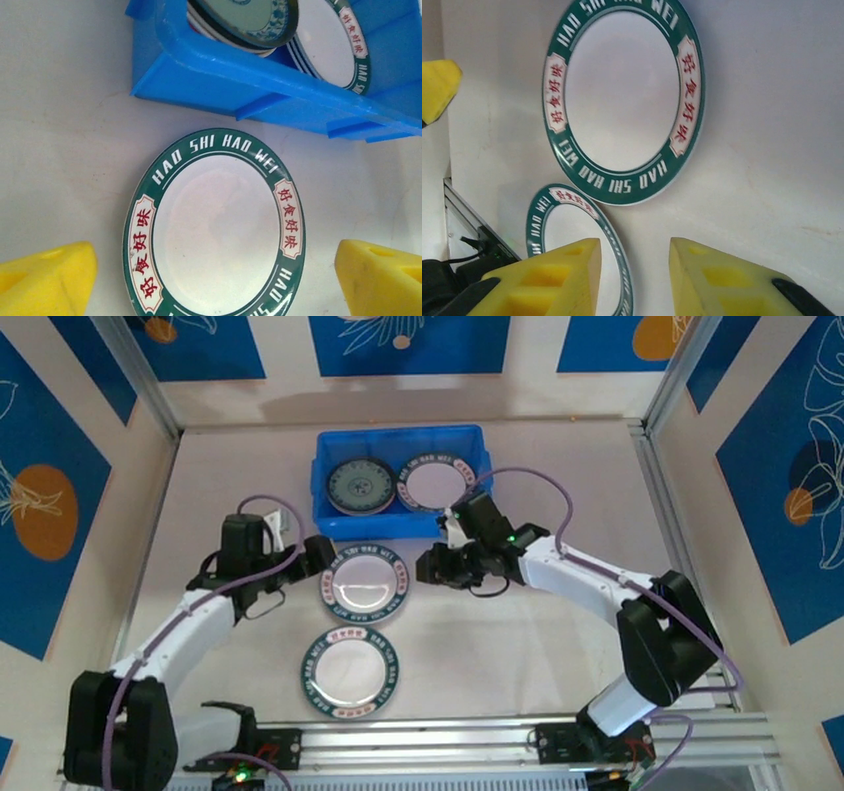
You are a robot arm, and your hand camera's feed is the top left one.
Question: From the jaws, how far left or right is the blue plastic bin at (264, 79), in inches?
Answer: 1.1 inches to the right, roughly.

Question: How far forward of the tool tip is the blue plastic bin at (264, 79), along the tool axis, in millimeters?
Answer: 82 millimeters in the pointing direction.

